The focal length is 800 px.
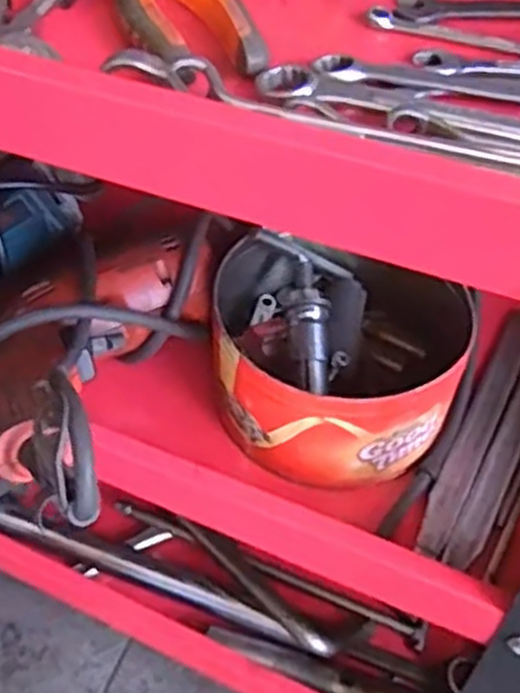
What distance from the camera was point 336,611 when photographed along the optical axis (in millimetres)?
666

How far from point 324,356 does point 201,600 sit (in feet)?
0.84

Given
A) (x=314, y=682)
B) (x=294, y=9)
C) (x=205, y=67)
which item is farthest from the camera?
(x=314, y=682)

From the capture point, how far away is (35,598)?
72.3cm

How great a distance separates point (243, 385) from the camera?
45.1 cm

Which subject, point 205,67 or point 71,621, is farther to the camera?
point 71,621

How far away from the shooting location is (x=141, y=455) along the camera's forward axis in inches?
17.88

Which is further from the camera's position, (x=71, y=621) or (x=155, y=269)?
(x=71, y=621)

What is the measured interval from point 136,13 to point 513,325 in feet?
1.13

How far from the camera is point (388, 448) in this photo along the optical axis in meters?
0.46

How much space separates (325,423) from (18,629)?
1.354ft

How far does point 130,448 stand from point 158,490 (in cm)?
2.8

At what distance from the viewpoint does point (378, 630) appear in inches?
25.78

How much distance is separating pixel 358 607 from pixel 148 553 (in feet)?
0.57

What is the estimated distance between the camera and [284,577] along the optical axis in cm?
68.5

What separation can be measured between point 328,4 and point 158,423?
0.30 meters

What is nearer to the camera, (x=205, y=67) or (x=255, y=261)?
(x=205, y=67)

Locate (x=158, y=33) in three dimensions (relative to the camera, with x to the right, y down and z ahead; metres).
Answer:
(-0.044, -0.134, 0.328)

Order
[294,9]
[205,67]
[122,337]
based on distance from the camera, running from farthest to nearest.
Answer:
[122,337] → [294,9] → [205,67]

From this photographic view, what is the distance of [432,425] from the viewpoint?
1.536 ft

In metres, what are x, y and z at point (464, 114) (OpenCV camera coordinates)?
(0.083, -0.094, 0.316)

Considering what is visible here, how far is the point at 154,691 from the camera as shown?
0.69 m

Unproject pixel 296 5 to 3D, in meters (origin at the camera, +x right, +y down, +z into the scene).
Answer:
(0.019, -0.176, 0.395)
